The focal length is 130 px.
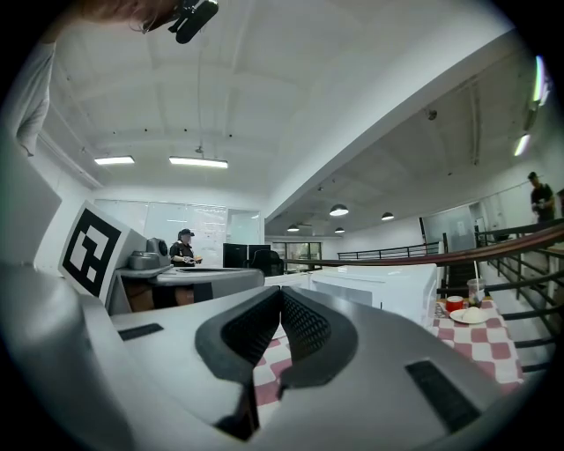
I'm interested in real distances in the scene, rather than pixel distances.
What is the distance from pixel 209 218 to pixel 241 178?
1435 millimetres

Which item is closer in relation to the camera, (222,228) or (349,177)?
(222,228)

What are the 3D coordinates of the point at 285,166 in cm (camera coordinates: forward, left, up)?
(267.3, -7.9, 122.9)

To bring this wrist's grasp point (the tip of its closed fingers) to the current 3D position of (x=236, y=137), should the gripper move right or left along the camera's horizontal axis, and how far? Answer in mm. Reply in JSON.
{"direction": "left", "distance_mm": 1059}

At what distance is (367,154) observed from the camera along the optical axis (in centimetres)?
285.2

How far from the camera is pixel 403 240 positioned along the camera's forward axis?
4443 millimetres

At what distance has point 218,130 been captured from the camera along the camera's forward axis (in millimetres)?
2403

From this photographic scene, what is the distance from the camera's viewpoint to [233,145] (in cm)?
273.6

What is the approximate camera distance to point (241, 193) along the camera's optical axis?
3609mm

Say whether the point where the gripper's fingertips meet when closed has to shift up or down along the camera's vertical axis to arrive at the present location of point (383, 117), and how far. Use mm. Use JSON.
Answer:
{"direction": "up", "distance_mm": 948}

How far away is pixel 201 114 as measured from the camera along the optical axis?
76.72 inches

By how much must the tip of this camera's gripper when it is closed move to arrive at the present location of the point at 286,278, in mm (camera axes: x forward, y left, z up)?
(398, -25, -159)

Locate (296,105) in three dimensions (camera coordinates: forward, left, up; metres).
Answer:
(2.003, -0.269, 2.261)

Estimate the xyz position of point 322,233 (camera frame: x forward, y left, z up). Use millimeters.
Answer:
(6476, -2031, -434)

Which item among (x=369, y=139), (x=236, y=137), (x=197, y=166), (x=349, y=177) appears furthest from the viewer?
(x=349, y=177)

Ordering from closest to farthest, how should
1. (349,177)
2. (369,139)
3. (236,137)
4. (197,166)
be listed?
(369,139) → (236,137) → (197,166) → (349,177)

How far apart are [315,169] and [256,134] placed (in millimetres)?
1938

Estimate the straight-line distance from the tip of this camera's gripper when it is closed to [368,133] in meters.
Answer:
1.48

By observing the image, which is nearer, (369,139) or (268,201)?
(369,139)

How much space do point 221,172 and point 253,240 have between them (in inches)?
84.58

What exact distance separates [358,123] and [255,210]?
307.9 centimetres

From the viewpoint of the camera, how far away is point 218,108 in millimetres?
1909

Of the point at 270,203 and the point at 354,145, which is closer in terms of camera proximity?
the point at 354,145

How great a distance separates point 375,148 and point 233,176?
12.635 ft

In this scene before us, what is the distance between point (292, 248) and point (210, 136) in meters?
5.38

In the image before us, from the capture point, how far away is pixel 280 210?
3.07 metres

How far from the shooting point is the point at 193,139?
7.665 feet
